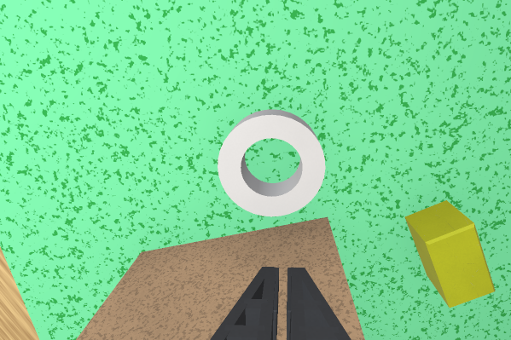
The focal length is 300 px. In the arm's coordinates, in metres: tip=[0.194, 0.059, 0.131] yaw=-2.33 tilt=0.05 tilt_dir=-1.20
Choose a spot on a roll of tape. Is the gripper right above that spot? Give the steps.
Roll of tape: at (259, 190)
Spot straight below the gripper: (282, 176)
Error right in the image ~ -0.012 m
Error up in the image ~ -0.003 m
Image right, in the arm's axes = (cos(yaw), sin(yaw)) = (cos(-2.33), sin(-2.33)) = (-0.688, -0.725)
Image up, in the arm's axes = (-sin(yaw), cos(yaw)) = (0.725, -0.688)
Move = error right * image right + error up * image up = -0.012 * (-0.688, -0.725) + (-0.003) * (0.725, -0.688) = (0.006, 0.011) m
Target = tip + move = (0.194, 0.059) + (0.006, 0.011) = (0.200, 0.070) m
Distance to move = sqrt(0.006**2 + 0.011**2) = 0.013 m
Lined up (within 0.02 m)? 0.013 < 0.02, so yes
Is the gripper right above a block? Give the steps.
Block: at (450, 253)
Spot straight below the gripper: (282, 176)
Error right in the image ~ 0.090 m
Error up in the image ~ -0.031 m
Image right, in the arm's axes = (cos(yaw), sin(yaw)) = (cos(-2.33), sin(-2.33)) = (-0.688, -0.725)
Image up, in the arm's axes = (-sin(yaw), cos(yaw)) = (0.725, -0.688)
Move = error right * image right + error up * image up = 0.090 * (-0.688, -0.725) + (-0.031) * (0.725, -0.688) = (-0.084, -0.044) m
Target = tip + move = (0.194, 0.059) + (-0.084, -0.044) = (0.110, 0.015) m
Distance to move = sqrt((-0.084)**2 + (-0.044)**2) = 0.095 m
Lined up (within 0.02 m)? 0.095 >= 0.02, so no
